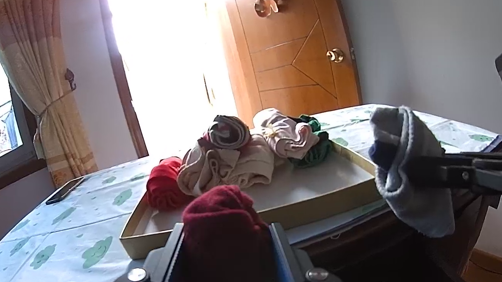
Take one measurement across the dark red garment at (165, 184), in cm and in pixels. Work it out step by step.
Real span ≈ 7.5 cm
Edge pixels: (159, 162), (172, 209)
Span in pixels = sqrt((172 - 159)^2 + (209 - 162)^2) = 49 px
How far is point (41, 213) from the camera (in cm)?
48.6
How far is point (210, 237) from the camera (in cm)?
10.1
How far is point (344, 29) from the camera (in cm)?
83.7
